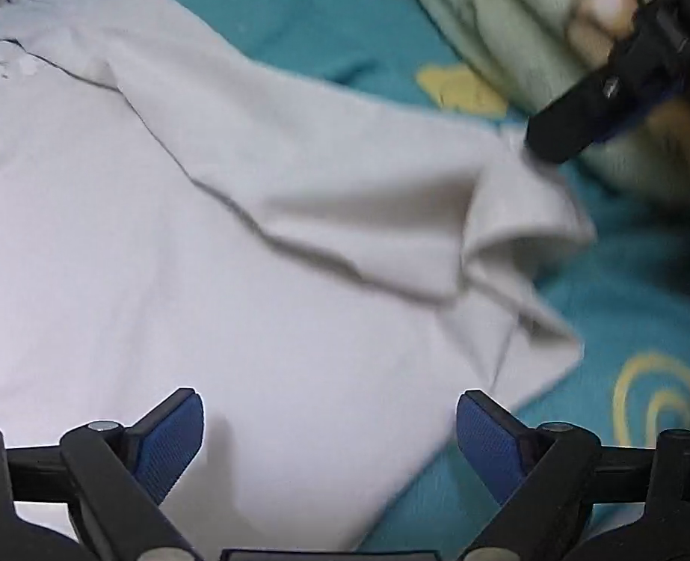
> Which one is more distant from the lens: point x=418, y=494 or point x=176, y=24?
Point x=176, y=24.
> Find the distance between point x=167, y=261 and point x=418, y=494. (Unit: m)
0.135 m.
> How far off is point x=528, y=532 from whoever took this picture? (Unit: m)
0.068 m.
